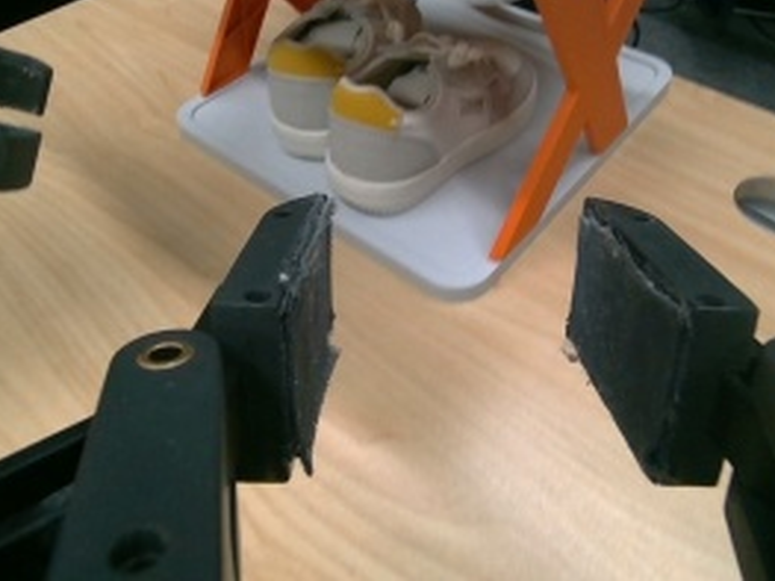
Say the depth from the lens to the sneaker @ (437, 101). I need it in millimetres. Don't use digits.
Three hundred twenty-seven millimetres
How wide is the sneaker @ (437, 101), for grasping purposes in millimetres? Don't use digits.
Seventy-five millimetres
